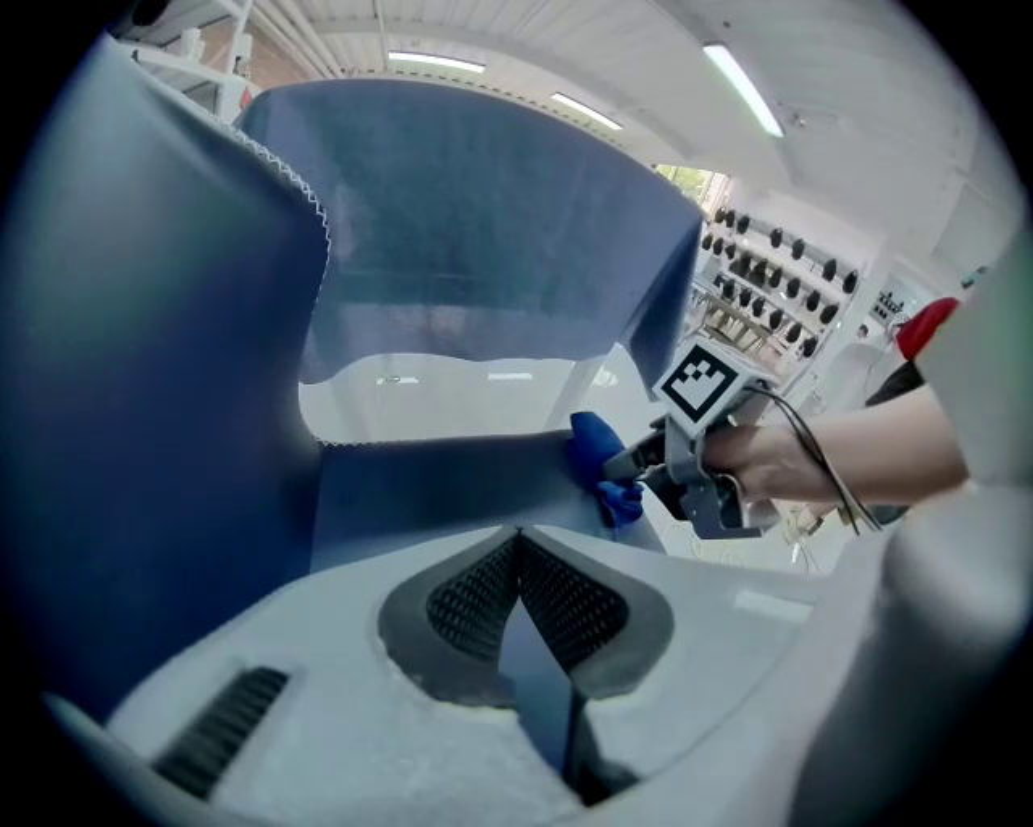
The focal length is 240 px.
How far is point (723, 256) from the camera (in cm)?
241.2
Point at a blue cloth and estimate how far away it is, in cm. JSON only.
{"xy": [593, 443], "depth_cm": 29.8}
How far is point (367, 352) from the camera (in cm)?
31.5
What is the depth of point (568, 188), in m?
0.222
